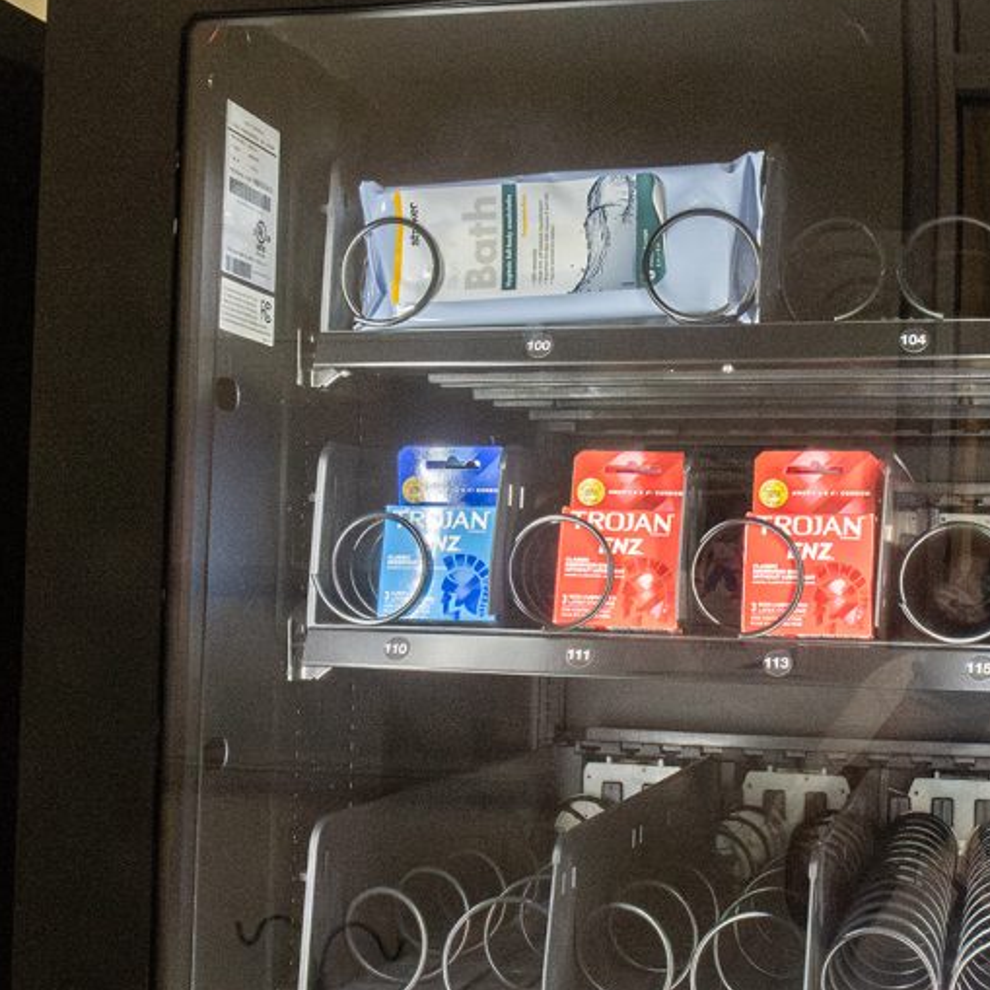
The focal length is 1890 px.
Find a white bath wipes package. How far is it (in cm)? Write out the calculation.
Position in the image: (563, 249)
Edge pixels: (353, 257), (757, 234)
Apparent size = √((757 - 353)² + (257 - 234)²) = 405 px
True size ≈ 21.4 cm
Depth = focal length · true size / apparent size = 1890 · 21.4 / 405 = 99.9 cm
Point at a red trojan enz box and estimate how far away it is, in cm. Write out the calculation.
Position in the image: (633, 543)
Edge pixels: (609, 629), (638, 452)
Apparent size = √((638 - 609)² + (629 - 452)²) = 179 px
True size ≈ 9.5 cm
Depth = focal length · true size / apparent size = 1890 · 9.5 / 179 = 100.3 cm
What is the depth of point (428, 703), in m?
1.08
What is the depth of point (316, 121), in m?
1.02
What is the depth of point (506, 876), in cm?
107.0
